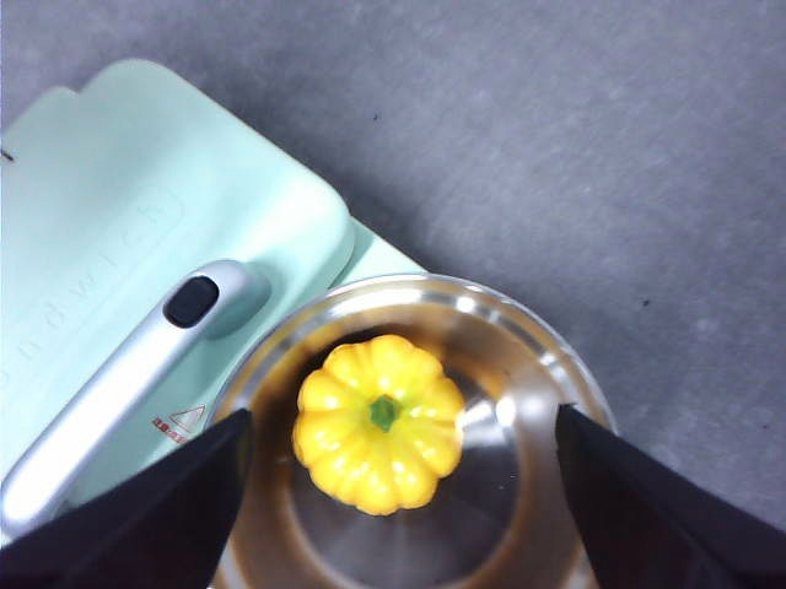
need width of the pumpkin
7.3 centimetres
